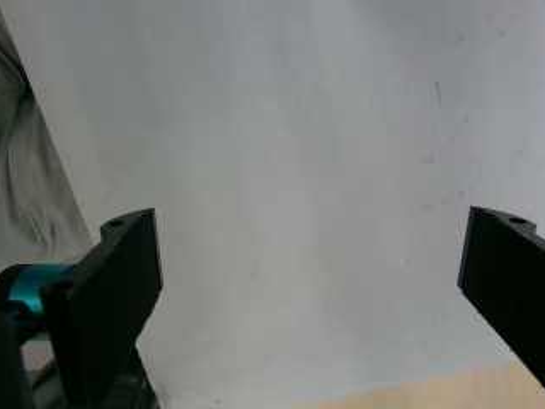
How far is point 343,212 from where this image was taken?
0.232 meters

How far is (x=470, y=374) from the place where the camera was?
25.5cm

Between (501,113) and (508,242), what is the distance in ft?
0.546

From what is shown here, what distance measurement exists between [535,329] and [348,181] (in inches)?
6.23

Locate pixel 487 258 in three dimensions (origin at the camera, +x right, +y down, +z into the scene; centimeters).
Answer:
(5.3, 1.3, 9.0)

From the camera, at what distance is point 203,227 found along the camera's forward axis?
0.241 m

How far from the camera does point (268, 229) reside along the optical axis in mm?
237

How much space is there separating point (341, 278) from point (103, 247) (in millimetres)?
185

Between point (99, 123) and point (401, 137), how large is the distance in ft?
0.616

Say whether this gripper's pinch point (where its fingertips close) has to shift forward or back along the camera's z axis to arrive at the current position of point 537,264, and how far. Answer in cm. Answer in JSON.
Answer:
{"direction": "back", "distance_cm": 3.8}

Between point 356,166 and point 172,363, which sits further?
point 172,363

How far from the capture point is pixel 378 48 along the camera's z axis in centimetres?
21.4

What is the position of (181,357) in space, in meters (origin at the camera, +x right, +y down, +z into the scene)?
(-0.063, 0.106, 0.257)

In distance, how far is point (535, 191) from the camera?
0.725 feet

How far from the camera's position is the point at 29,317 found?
67mm

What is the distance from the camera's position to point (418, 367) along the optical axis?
24.5 cm

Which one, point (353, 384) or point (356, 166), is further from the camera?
point (353, 384)

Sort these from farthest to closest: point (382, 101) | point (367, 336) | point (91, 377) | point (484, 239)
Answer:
1. point (367, 336)
2. point (382, 101)
3. point (484, 239)
4. point (91, 377)

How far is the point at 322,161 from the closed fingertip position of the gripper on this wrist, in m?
0.122

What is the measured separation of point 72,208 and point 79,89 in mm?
175

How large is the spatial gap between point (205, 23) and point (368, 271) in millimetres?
183

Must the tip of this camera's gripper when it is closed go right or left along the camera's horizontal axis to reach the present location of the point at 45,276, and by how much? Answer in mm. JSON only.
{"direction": "left", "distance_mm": 54}

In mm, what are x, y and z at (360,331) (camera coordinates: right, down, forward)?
(58, 84, 244)

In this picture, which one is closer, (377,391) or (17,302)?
(17,302)

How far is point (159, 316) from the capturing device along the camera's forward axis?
0.253 m

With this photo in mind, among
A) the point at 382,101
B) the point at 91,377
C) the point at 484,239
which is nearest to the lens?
the point at 91,377

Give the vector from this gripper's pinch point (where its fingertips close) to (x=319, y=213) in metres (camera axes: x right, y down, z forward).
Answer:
(0.021, 0.000, 0.121)
